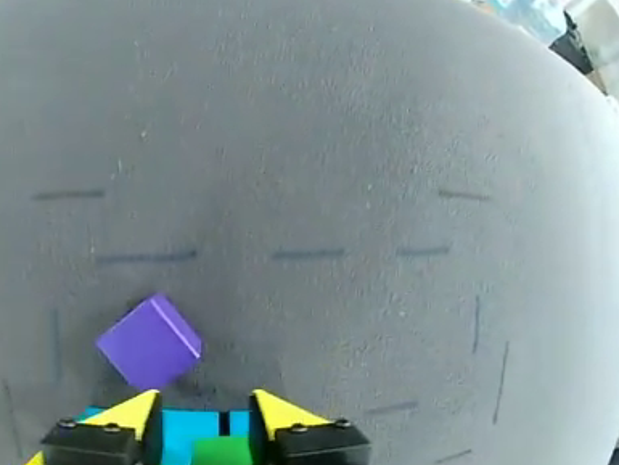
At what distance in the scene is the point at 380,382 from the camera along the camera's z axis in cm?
16.1

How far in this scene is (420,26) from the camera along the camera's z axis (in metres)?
0.20

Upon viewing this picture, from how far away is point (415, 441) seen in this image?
0.16 meters

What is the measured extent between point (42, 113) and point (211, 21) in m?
0.11

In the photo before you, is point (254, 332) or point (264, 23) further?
point (264, 23)

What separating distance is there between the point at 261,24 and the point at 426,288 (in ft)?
0.56

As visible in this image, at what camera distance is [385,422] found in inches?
6.26

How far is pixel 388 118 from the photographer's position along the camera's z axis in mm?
180

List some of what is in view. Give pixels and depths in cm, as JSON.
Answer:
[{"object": "purple cube", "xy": [148, 343], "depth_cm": 10.9}]

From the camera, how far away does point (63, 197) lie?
0.435 ft

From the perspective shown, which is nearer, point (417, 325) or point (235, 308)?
point (235, 308)

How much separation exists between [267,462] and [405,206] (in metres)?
0.14

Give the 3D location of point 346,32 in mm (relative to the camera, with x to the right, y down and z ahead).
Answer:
(30, -121, 183)

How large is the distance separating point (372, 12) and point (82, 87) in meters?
0.18

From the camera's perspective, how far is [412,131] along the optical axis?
183 millimetres

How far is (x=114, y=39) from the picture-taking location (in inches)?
5.84

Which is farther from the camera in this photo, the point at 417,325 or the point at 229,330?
the point at 417,325

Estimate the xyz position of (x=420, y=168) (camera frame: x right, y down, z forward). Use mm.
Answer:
(63, -36, 181)
